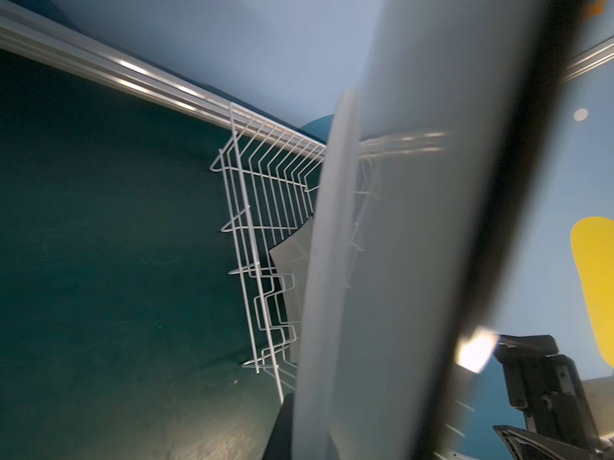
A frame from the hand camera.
Report the depth value at the spot at pixel [257, 59]. I need it in cm. Answer in JSON. Answer: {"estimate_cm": 43.5}
camera to the spot at pixel [145, 422] distance pls
I need it in cm. Answer in JSON. Answer: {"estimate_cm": 31.0}
Could you check if the spot at pixel [183, 89] is closer to the camera than 30cm? Answer in JSON. Answer: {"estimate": false}
Find the real distance, not the image one, between the spot at pixel [145, 422] and the spot at pixel [302, 371]. I need it in cm. Answer in JSON. Answer: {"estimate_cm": 36.7}
how far away is the spot at pixel [265, 234] from the camera in this shot
I need it in cm. Answer in JSON. Answer: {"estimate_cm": 54.0}
How distant is the spot at pixel [183, 89] from the spot at pixel [559, 143] (cm)? Answer in JSON. Answer: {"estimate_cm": 87.1}
Work out which of the spot at pixel [302, 371] and the spot at pixel [559, 143] is closer to the camera. Answer in JSON. Answer: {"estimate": "spot at pixel [302, 371]"}
What's the straight distance from the spot at pixel [257, 59] over to the spot at pixel [174, 381] (cm)? Answer in JSON. Answer: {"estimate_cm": 46.7}
